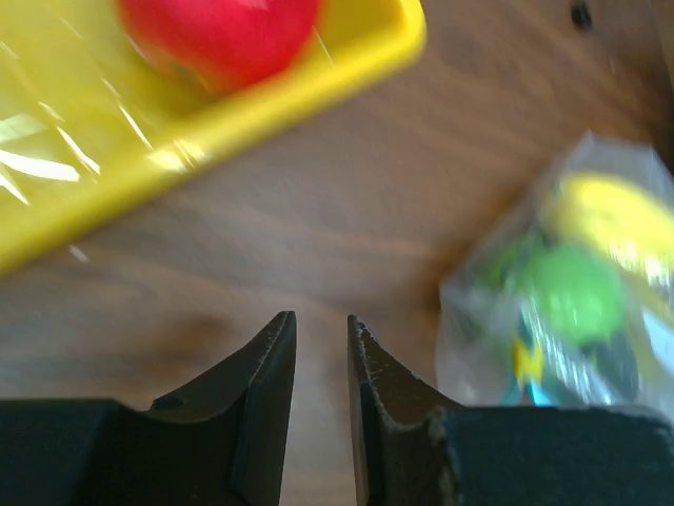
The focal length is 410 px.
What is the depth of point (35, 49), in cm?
16.4
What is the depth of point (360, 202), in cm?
23.4
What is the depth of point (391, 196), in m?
0.244
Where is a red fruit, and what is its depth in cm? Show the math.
Position in the image: (233, 42)
Edges: (137, 45), (302, 45)
Size in pixels = 302 - 137 = 165 px
Physical size: about 6.1 cm
Depth = focal length * physical size / size in pixels = 410 * 6.1 / 165 = 15.2 cm
